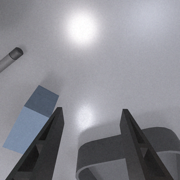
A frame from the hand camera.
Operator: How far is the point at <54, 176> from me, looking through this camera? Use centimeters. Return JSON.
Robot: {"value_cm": 29}
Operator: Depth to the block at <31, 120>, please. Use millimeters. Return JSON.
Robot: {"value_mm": 142}
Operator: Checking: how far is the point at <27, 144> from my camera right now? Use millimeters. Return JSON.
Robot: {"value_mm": 165}
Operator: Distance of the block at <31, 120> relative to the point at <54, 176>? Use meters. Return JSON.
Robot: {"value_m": 0.22}
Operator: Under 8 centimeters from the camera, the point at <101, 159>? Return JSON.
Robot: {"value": false}
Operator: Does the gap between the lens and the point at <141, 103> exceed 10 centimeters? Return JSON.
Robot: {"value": true}
